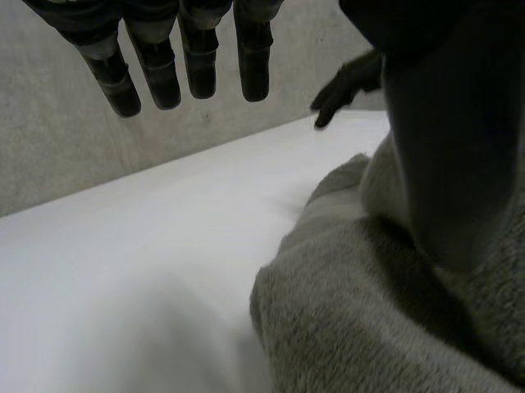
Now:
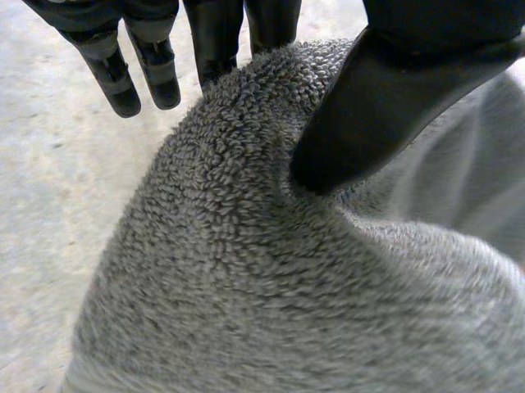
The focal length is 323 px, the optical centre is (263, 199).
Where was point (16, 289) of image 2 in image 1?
out of view
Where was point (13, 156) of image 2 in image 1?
out of view
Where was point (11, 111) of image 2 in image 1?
out of view
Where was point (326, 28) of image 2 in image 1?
out of view
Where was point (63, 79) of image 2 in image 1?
out of view
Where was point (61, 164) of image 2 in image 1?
out of view
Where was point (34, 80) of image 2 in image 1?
out of view
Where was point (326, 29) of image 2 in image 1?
out of view
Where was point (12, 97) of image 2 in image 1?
out of view
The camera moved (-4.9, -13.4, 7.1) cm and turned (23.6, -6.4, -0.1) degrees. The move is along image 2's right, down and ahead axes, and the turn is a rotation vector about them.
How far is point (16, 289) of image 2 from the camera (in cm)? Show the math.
In image 1: out of view, so can't triangulate
Depth by eye ≈ 50.0 cm
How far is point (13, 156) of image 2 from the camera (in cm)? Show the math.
In image 1: out of view, so can't triangulate
Depth by eye ≈ 51.8 cm
